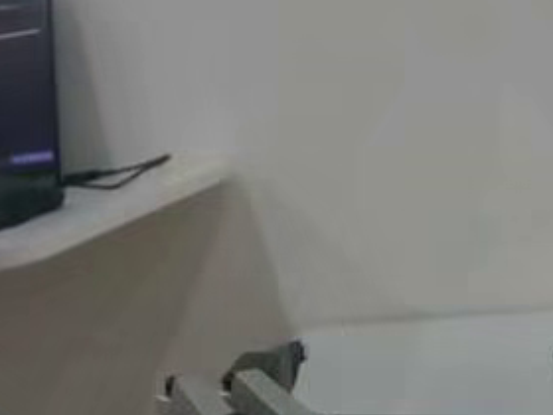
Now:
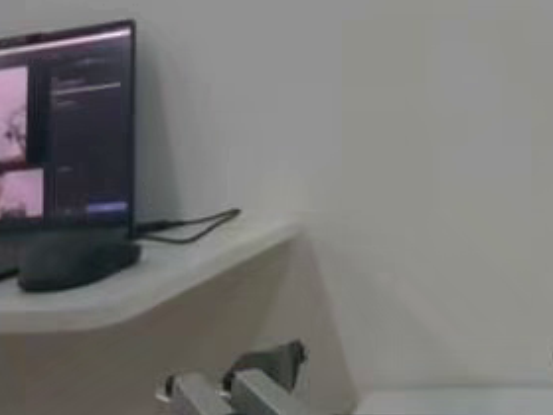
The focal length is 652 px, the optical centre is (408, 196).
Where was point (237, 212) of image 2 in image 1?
[168, 157]
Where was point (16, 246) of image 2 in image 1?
out of view
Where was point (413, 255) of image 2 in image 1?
[344, 194]
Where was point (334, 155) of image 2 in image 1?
[262, 97]
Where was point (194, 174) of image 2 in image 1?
[121, 122]
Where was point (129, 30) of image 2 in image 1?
out of view
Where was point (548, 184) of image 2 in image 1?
[472, 120]
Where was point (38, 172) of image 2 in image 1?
out of view
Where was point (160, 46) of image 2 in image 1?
out of view
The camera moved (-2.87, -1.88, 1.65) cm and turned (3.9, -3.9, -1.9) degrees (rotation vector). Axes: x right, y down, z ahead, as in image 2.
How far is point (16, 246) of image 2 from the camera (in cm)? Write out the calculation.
Same point in image 1: out of view, so can't triangulate
Depth by eye ≈ 67.6 cm
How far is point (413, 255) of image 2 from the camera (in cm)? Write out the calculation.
Same point in image 1: (344, 194)
Lens distortion: small
With the camera's turn undone = (344, 194) rotated by (-3.9, 3.9, 1.9) degrees = (388, 237)
Disparity in x = 388 − 413 = -25 px
Pixels from centre = 388 − 408 = -20 px
Depth = (focal length × move right − pixels from centre × move ahead) / disparity = (652 × (-2.87) − (-20) × 1.65) / (-25) = (-1871.24 − (-33)) / (-25) = -1838.24 / (-25) = 73.5 cm
